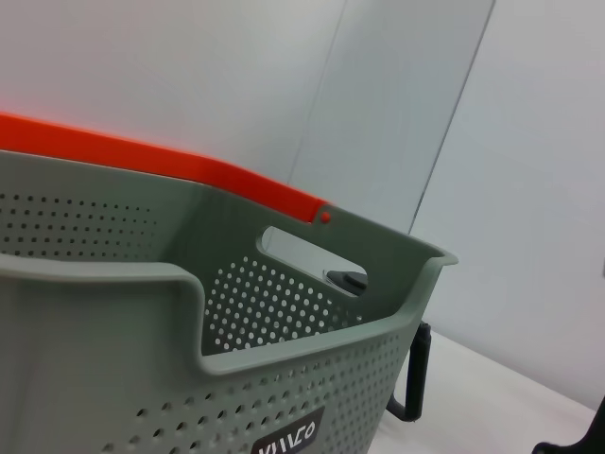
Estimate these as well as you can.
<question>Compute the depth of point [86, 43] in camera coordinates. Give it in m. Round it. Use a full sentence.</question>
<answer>From the viewpoint of this photo, point [86, 43] is 0.40 m away.</answer>
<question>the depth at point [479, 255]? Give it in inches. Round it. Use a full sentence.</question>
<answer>The range from the camera to point [479, 255] is 36 in.</answer>
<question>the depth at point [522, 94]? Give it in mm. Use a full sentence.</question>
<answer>The camera is separated from point [522, 94] by 884 mm.</answer>
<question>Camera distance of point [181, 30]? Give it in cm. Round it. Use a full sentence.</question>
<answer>The depth of point [181, 30] is 46 cm.</answer>
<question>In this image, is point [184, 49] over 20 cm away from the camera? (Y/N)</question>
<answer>Y</answer>
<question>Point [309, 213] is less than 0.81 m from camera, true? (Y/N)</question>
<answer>Y</answer>
